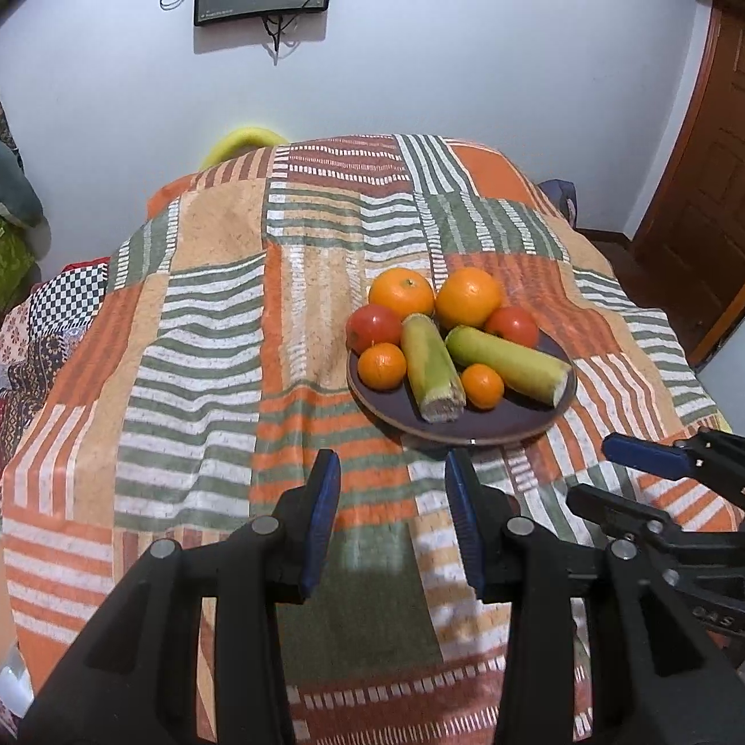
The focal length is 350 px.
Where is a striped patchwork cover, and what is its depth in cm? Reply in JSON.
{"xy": [200, 394], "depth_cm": 27.2}
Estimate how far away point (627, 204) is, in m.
1.623
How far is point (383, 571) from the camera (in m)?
0.192
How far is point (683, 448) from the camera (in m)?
0.143
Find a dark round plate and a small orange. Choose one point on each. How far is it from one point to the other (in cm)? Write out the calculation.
Dark round plate: pixel (519, 417), depth ≈ 25.1 cm
Small orange: pixel (382, 363), depth ≈ 26.2 cm
Gap in the image plane ≈ 11.0 cm
Depth gap = 26.2 - 25.1 = 1.1 cm
Distance = sqrt(gap in the image plane^2 + depth gap^2) = sqrt(11.0^2 + 1.1^2) = 11.1 cm
